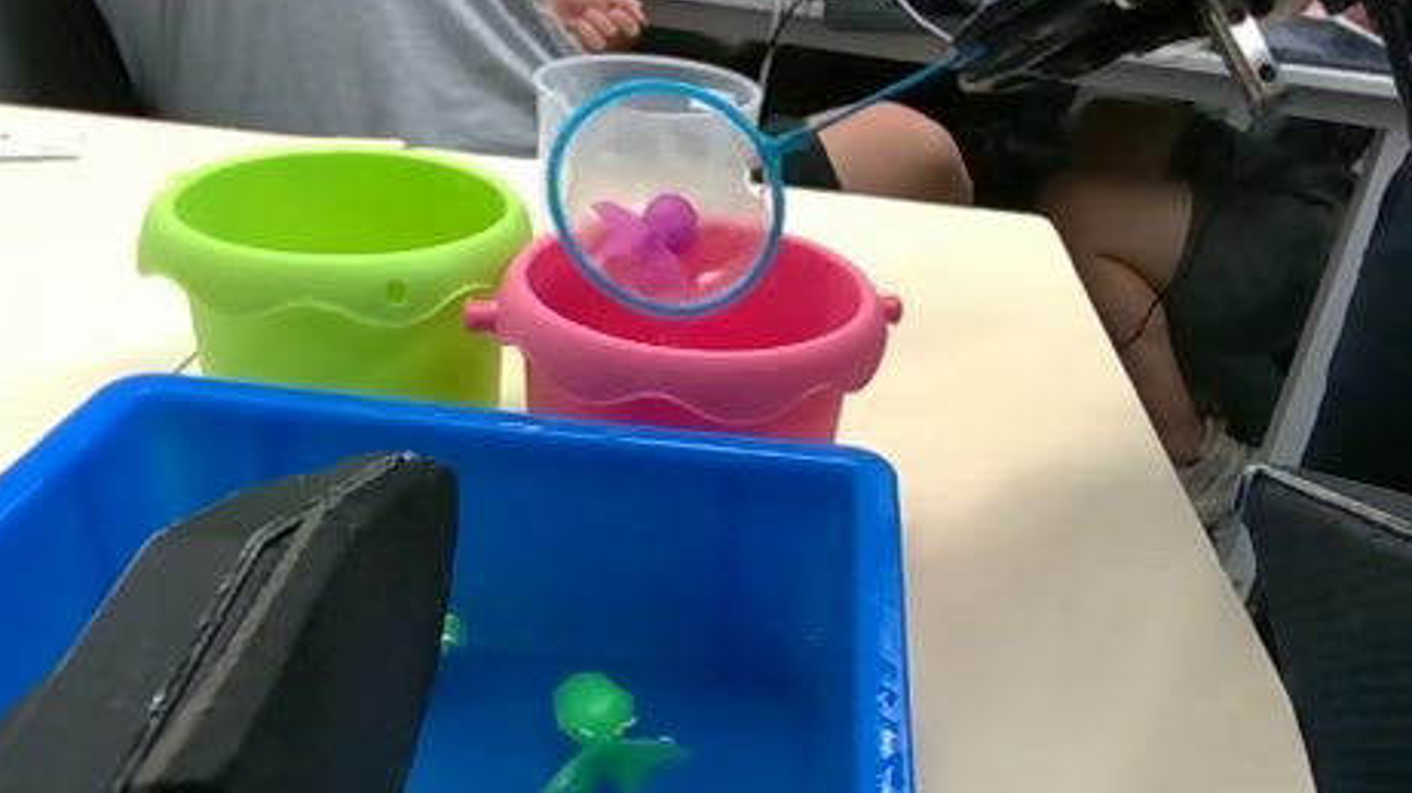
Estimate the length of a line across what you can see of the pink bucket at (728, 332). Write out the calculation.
Actual size ≈ 12.0 cm
Endpoints: (467, 307), (884, 347)
Size in the image = √((884 − 467)² + (347 − 307)²) = 419 px
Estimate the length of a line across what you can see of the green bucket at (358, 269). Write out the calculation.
Actual size ≈ 10.5 cm
Endpoints: (139, 245), (495, 284)
Size in the image = √((495 − 139)² + (284 − 245)²) = 358 px
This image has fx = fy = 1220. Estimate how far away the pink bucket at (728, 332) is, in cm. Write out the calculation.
Depth = focal length × actual size / size in the image = 1220 × 12.0 / 419 = 34.9 cm
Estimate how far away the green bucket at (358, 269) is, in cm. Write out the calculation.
Depth = focal length × actual size / size in the image = 1220 × 10.5 / 358 = 35.8 cm
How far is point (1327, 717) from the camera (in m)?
0.084
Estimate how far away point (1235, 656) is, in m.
0.382
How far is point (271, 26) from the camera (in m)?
0.968
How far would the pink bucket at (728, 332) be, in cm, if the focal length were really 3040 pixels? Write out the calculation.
Depth = focal length × actual size / size in the image = 3040 × 12.0 / 419 = 87.1 cm
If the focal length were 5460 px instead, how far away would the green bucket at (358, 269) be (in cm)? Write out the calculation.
Depth = focal length × actual size / size in the image = 5460 × 10.5 / 358 = 160.1 cm
